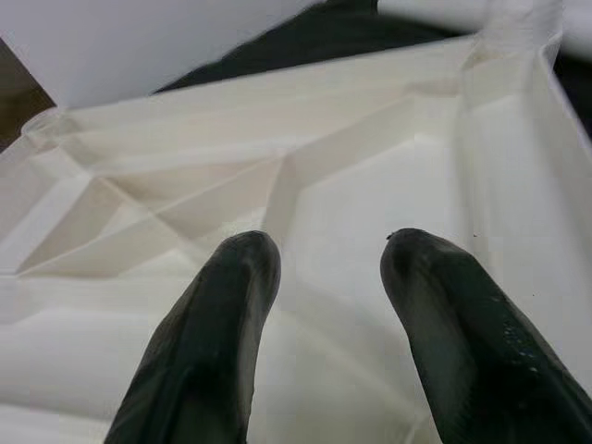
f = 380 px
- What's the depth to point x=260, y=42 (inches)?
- 20 inches
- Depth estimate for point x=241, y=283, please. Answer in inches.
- 3 inches
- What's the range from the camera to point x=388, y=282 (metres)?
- 0.10 metres
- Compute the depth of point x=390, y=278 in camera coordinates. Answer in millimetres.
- 95 millimetres
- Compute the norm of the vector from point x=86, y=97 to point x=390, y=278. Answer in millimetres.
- 446 millimetres
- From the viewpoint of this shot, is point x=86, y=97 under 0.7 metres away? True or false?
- true
